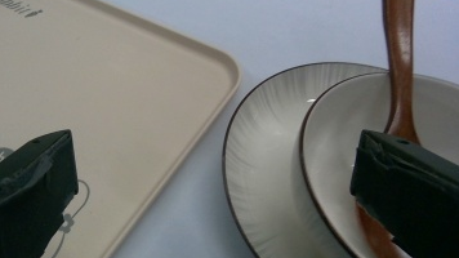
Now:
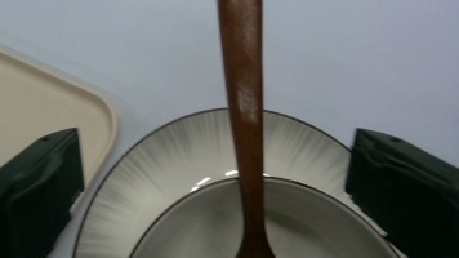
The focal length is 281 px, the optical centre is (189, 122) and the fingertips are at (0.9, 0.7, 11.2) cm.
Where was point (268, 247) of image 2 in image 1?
[412, 122]
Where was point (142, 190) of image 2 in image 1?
[265, 118]
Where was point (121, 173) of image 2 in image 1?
[254, 98]
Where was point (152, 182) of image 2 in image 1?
[273, 113]
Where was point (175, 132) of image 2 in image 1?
[297, 74]
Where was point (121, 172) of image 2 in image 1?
[255, 97]
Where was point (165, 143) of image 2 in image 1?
[287, 83]
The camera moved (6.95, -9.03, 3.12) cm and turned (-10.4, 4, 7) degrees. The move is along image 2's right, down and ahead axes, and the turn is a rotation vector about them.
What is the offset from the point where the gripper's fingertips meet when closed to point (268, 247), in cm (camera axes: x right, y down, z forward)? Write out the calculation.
In image 1: (412, 122)
Lens distortion: small
Corrected for the turn = (412, 122) rotated by (10.4, -4, -7) degrees = (382, 46)
Shift in y = 46 - 247 = -201 px
Pixels from centre = 46 - 122 = -76 px
Depth = (focal length * move down - pixels from centre * move ahead) / shift = (281 * (-9.03) - (-76) * 3.12) / (-201) = (-2537.43 - (-237.12)) / (-201) = -2300.31 / (-201) = 11.4 cm
Right of the camera = (x - centre x) * depth / focal length = (268 - 189) * 11.4 / 281 = 3.2 cm
Down from the camera = (y - centre y) * depth / focal length = (247 - 122) * 11.4 / 281 = 5.1 cm
From the fingertips = (right, down, depth) - fingertips = (3.2, 5.1, 11.4) - (0.9, 0.7, 11.2) = (2.3, 4.4, 0.2) cm
Is that point where the fingertips would close? no
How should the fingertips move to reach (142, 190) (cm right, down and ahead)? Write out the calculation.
In image 1: (265, 118)
Lens distortion: small
Corrected for the turn = (265, 118) rotated by (10.4, -4, -7) degrees = (242, 59)
Shift in y = 59 - 190 = -131 px
Pixels from centre = 59 - 122 = -63 px
Depth = (focal length * move down - pixels from centre * move ahead) / shift = (281 * (-9.03) - (-63) * 3.12) / (-131) = (-2537.43 - (-196.56)) / (-131) = -2340.87 / (-131) = 17.9 cm
Right of the camera = (x - centre x) * depth / focal length = (142 - 189) * 17.9 / 281 = -3.0 cm
Down from the camera = (y - centre y) * depth / focal length = (190 - 122) * 17.9 / 281 = 4.3 cm
From the fingertips = (right, down, depth) - fingertips = (-3.0, 4.3, 17.9) - (0.9, 0.7, 11.2) = (-3.9, 3.6, 6.7) cm
Is that point where the fingertips would close? no
